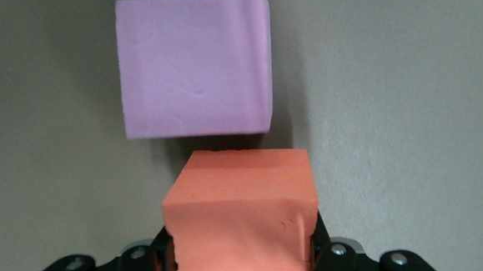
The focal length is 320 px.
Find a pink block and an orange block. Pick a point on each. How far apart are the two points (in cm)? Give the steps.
Pink block: pixel (195, 52), depth ~ 13.8 cm
Orange block: pixel (239, 208), depth ~ 12.2 cm
Gap in the image plane ~ 6.5 cm
Depth gap = 13.8 - 12.2 = 1.6 cm
Total distance = sqrt(gap in the image plane**2 + depth gap**2) = sqrt(6.5**2 + 1.6**2) = 6.7 cm
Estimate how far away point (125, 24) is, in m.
0.137
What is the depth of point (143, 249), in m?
0.114
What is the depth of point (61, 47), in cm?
19.3
